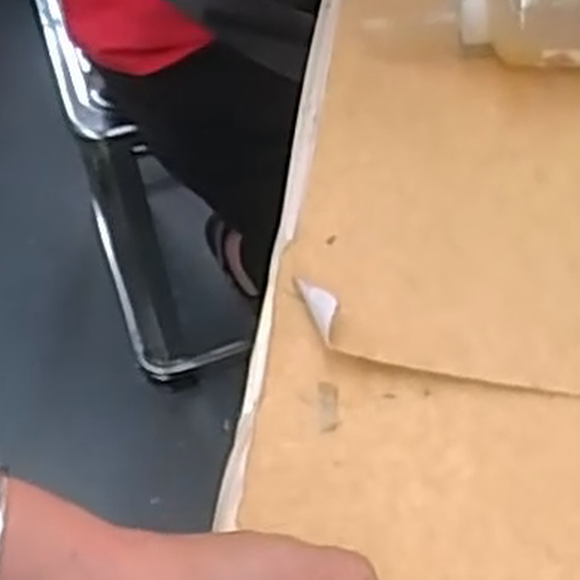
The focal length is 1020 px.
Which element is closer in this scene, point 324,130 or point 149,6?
point 324,130

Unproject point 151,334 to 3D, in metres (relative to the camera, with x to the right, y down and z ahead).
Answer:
(-0.177, 0.058, 1.335)

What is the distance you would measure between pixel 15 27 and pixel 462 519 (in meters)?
1.362

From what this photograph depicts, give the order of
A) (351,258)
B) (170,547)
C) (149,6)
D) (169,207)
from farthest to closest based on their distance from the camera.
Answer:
(169,207), (149,6), (351,258), (170,547)

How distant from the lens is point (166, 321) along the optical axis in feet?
4.407

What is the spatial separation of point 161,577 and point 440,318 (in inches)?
8.13

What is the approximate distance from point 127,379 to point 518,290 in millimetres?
929

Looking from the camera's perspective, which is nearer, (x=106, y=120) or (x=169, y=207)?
(x=106, y=120)

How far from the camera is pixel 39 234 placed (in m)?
1.513

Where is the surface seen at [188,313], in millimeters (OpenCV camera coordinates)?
(-130, 31, 1331)

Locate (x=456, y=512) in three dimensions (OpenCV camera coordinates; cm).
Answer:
(7.6, 10.2, 46.4)

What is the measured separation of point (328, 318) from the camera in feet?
1.611

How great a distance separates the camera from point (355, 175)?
1.817 ft

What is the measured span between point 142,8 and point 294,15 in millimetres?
120

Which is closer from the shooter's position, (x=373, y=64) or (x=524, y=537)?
(x=524, y=537)

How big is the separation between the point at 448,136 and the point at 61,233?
1015 millimetres

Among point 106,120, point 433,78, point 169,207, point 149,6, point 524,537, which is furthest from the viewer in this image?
point 169,207

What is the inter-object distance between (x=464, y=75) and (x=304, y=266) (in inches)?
6.15

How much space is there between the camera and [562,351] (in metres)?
0.495

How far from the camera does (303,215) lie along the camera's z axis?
54.6 centimetres

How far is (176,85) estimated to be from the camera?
2.848ft

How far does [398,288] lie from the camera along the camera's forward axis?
52.1 cm

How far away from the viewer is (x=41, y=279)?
1502 millimetres
